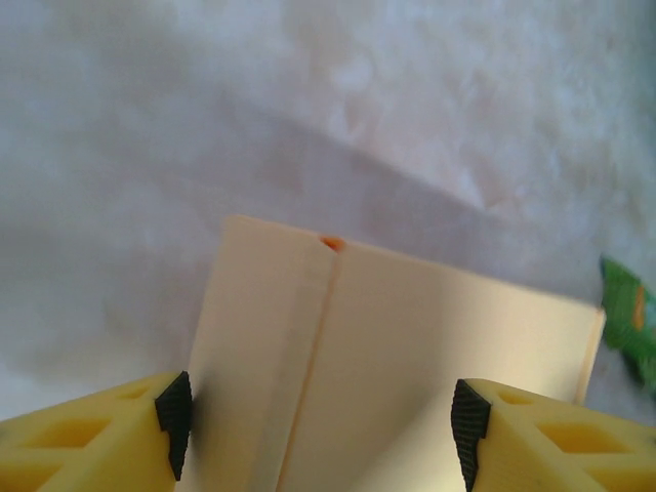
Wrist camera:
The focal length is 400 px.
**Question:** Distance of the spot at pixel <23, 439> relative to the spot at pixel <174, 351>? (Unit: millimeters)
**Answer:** 83

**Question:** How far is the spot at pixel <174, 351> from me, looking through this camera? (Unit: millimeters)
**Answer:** 145

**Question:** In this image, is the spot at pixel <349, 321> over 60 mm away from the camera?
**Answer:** yes

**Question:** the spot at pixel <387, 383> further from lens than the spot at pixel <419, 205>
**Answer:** no

